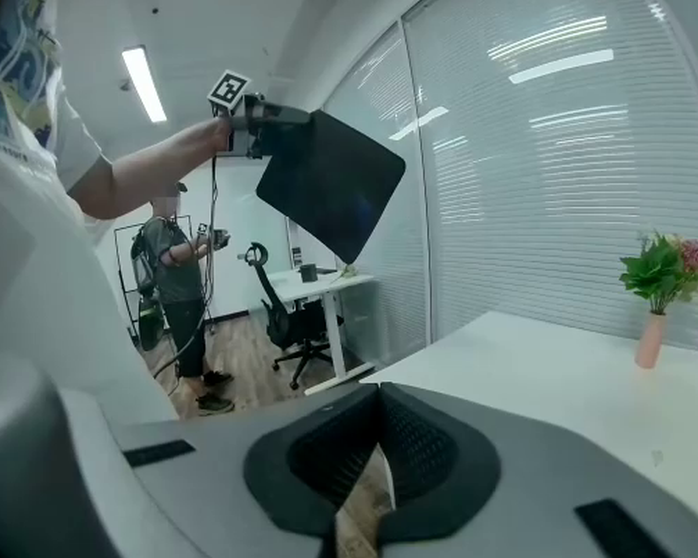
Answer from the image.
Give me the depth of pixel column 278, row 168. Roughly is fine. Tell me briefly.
15 inches or so.

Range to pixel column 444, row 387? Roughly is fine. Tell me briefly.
It's roughly 15 inches from the lens.

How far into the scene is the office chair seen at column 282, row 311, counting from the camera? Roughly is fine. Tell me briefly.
Looks like 64 inches.

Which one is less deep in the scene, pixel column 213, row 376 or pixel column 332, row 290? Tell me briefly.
Pixel column 332, row 290.

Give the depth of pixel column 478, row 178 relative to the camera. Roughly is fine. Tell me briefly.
The depth is 28 inches.

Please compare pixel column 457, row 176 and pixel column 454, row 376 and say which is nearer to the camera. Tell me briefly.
Pixel column 454, row 376 is the nearer one.

